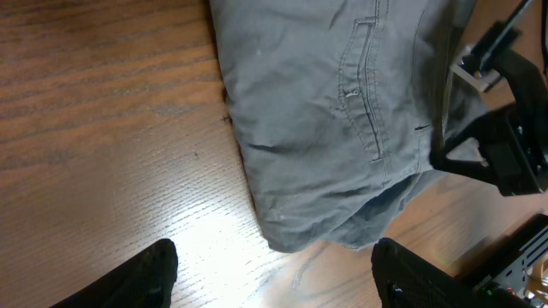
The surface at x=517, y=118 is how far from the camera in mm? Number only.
211

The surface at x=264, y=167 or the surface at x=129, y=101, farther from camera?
surface at x=264, y=167

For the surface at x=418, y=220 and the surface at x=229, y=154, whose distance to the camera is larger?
surface at x=418, y=220

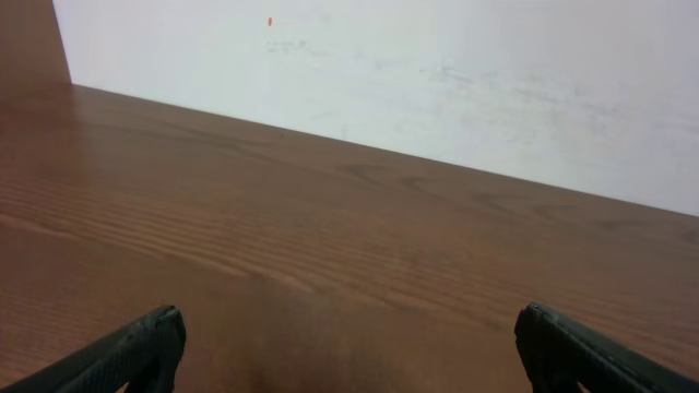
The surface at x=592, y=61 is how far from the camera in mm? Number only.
511

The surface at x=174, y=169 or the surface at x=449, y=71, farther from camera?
surface at x=449, y=71

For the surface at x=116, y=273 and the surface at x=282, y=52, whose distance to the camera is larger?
surface at x=282, y=52

